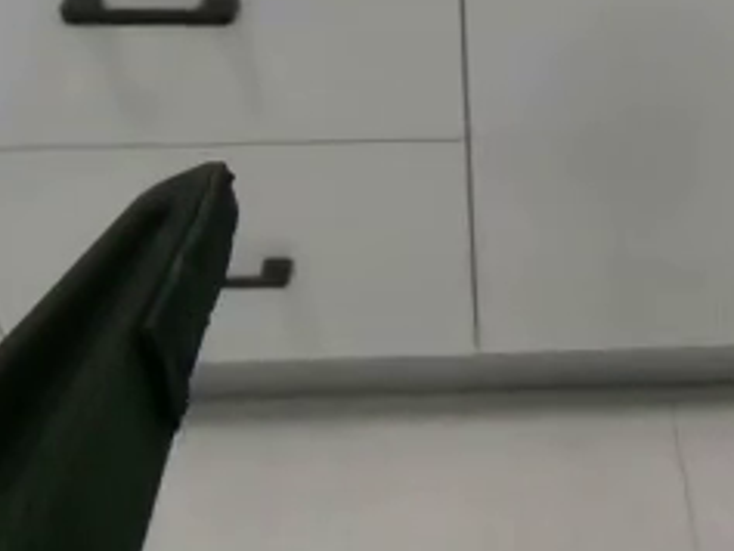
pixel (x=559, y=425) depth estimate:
33.0 inches.
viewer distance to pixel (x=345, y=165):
27.4 inches.
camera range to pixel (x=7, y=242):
30.3 inches.
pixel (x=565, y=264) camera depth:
28.8 inches.
